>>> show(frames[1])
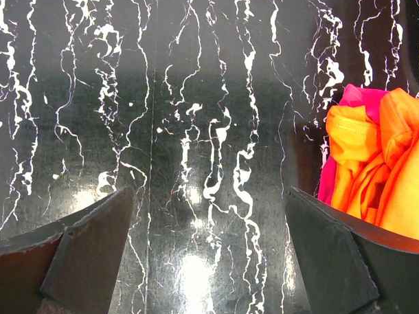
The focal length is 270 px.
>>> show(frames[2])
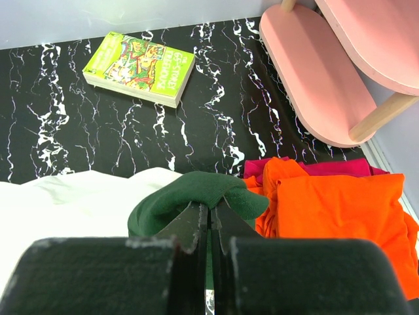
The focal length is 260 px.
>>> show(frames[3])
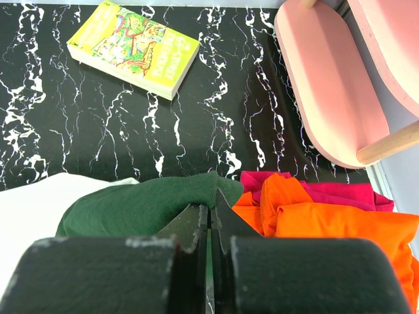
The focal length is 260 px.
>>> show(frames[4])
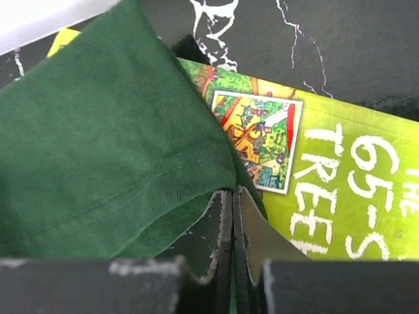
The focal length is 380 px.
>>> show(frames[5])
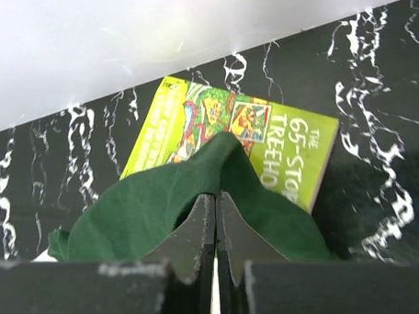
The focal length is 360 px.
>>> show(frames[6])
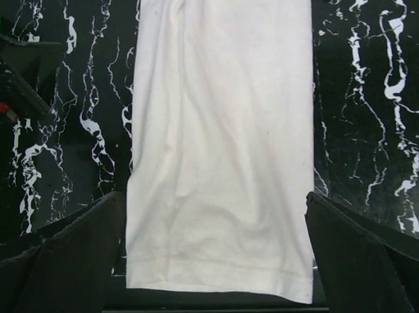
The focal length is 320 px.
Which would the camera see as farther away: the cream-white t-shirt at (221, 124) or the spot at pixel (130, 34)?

spot at pixel (130, 34)

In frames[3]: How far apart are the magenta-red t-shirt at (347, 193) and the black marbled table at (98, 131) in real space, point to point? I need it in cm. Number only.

43.0

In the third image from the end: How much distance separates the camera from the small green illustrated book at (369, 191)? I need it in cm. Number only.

14.0

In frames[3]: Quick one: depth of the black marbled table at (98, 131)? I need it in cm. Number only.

42.6

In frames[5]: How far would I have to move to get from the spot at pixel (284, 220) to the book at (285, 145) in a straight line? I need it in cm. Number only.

8.1

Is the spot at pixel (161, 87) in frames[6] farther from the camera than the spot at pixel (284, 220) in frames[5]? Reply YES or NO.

YES

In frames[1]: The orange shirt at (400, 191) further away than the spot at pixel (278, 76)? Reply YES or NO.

NO

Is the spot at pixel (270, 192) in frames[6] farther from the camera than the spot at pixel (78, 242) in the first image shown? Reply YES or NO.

YES

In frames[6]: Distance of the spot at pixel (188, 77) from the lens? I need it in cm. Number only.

35.5

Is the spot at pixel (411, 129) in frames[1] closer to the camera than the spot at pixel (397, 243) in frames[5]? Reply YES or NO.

YES

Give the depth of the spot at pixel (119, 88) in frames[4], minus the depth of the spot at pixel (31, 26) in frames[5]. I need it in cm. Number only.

-14.8

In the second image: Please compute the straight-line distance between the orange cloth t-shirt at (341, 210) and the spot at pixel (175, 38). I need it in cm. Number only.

50.7

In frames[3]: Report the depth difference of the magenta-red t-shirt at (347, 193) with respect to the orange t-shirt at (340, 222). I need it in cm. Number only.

10.7

